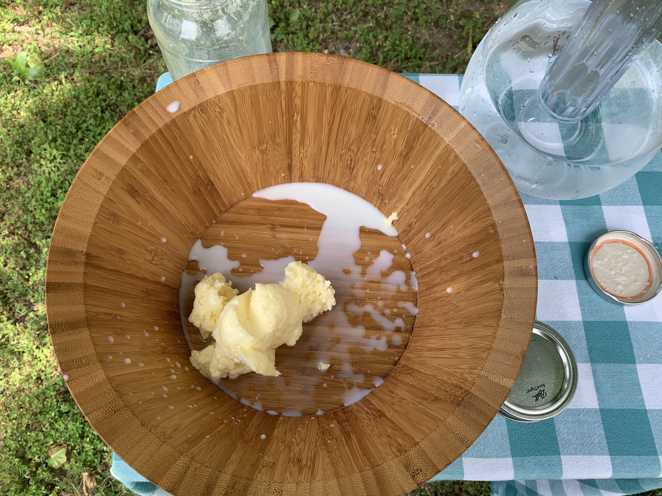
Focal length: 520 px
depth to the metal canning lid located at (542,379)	43.6 cm
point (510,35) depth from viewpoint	42.9 cm
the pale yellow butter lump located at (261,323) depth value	41.6 cm
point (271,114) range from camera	45.9 cm
